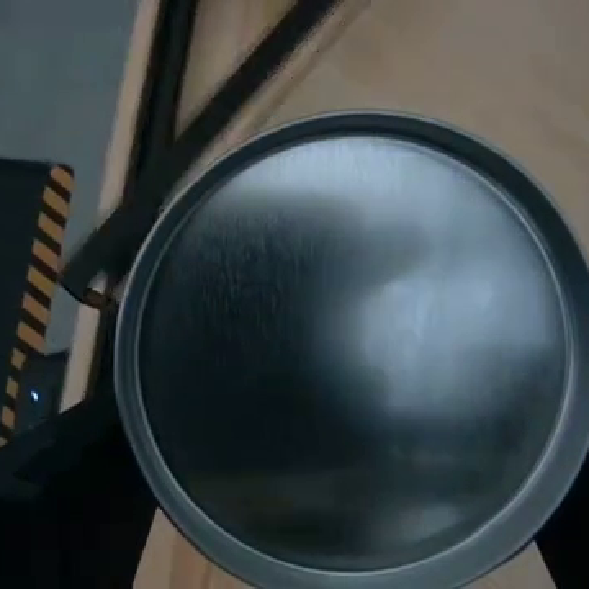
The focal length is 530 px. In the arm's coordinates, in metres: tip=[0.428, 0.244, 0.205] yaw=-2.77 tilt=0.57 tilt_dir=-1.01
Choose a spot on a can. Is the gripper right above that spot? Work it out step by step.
Can: pixel (360, 342)
Going straight down, the gripper lands at: (345, 392)
Offset right in the picture ≈ 0.004 m
Offset up in the picture ≈ 0.005 m
Picture right, in the arm's axes = (cos(yaw), sin(yaw)) = (cos(-2.77), sin(-2.77)) = (-0.932, -0.363)
Picture up, in the arm's axes = (-sin(yaw), cos(yaw)) = (0.363, -0.932)
Move = offset right × picture right + offset up × picture up = 0.004 × (-0.932, -0.363) + 0.005 × (0.363, -0.932) = (-0.002, -0.006) m
Goal = tip + move = (0.428, 0.244) + (-0.002, -0.006) = (0.426, 0.238) m
Length of the move = √((-0.002)² + (-0.006)²) = 0.006 m
Lined up (within 0.02 m)? 0.006 < 0.02, so yes
